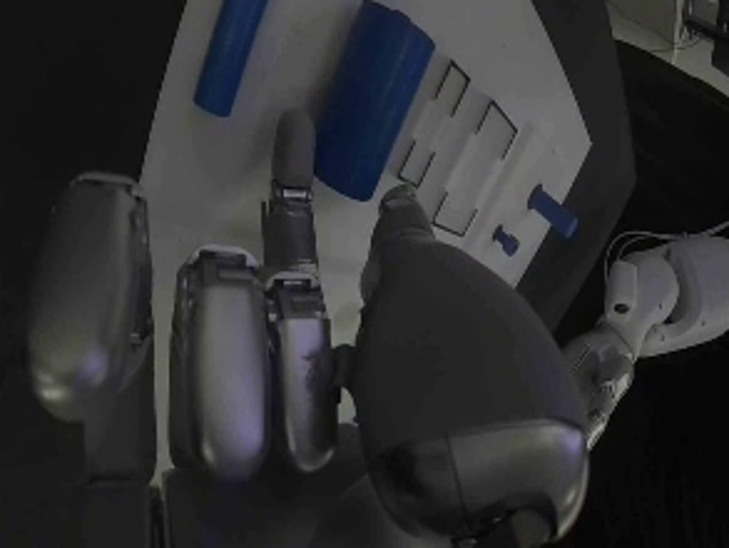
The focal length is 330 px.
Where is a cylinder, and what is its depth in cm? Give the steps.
Position in the image: (369, 95)
Edges: (330, 86), (403, 116)
Span in the image = √((403 - 330)² + (116 - 86)²) = 79 px
Real span ≈ 3.0 cm
Depth = focal length · real span / span in the image = 330 · 3.0 / 79 = 12.5 cm
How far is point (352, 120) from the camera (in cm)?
12.3
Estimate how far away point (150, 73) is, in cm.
10.6
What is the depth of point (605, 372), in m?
0.310
